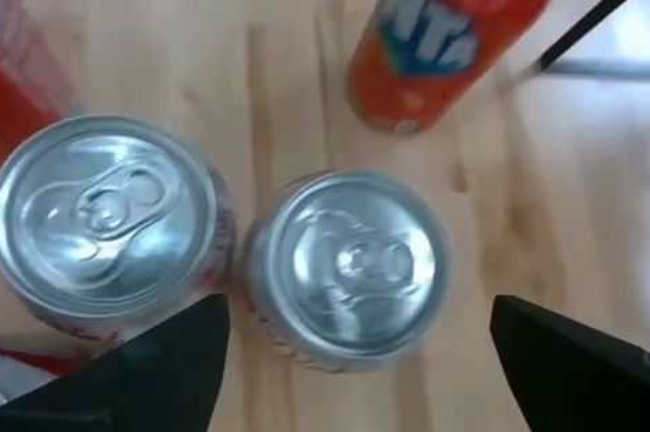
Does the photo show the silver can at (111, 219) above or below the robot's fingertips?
Above.
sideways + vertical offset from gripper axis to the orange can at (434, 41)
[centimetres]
right: 3.3 / up: 6.9
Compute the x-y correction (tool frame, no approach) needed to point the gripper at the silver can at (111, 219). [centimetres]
left: 6.7 / up: 2.1
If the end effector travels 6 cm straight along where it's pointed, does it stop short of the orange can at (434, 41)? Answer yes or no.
Yes.
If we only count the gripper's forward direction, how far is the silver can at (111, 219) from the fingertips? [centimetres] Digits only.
1.3
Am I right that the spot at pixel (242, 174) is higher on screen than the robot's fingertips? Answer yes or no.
Yes.
